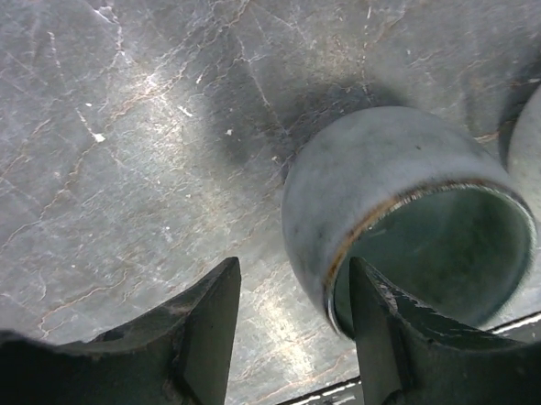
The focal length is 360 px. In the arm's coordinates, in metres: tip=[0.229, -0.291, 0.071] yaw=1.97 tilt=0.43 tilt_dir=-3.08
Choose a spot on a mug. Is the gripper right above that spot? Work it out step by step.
Mug: at (394, 188)
Going straight down, the gripper lands at: (293, 265)
Offset right in the picture ~ 0.027 m
Offset up in the picture ~ 0.044 m
Picture right, in the arm's axes = (cos(yaw), sin(yaw)) = (cos(1.97), sin(1.97)) = (-0.389, 0.921)
Picture up, in the arm's axes = (-sin(yaw), cos(yaw)) = (-0.921, -0.389)
Move = offset right * picture right + offset up * picture up = 0.027 * (-0.389, 0.921) + 0.044 * (-0.921, -0.389) = (-0.051, 0.008) m
Target = tip + move = (0.229, -0.291) + (-0.051, 0.008) = (0.178, -0.283) m
Length of the move = sqrt((-0.051)**2 + 0.008**2) = 0.052 m
Lined up (within 0.02 m)? 0.052 >= 0.02, so no
